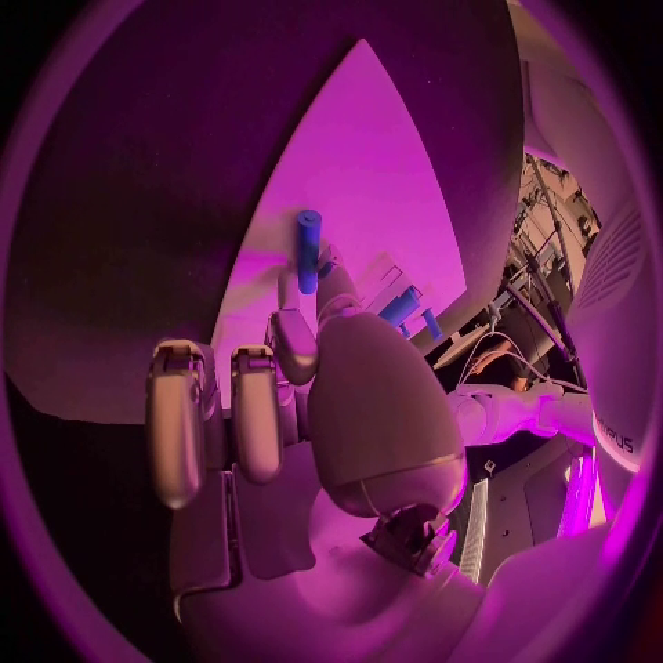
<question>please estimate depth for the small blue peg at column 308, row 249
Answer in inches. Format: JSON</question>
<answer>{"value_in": 4.3}</answer>
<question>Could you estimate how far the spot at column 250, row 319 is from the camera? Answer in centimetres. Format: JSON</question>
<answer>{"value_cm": 15.4}</answer>
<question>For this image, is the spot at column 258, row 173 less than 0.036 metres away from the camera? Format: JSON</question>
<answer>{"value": false}</answer>
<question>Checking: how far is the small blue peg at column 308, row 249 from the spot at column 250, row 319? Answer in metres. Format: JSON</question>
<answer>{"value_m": 0.077}</answer>
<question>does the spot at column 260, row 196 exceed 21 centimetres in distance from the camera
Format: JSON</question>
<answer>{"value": false}</answer>
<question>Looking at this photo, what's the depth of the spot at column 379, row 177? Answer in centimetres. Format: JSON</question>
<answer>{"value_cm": 10.0}</answer>
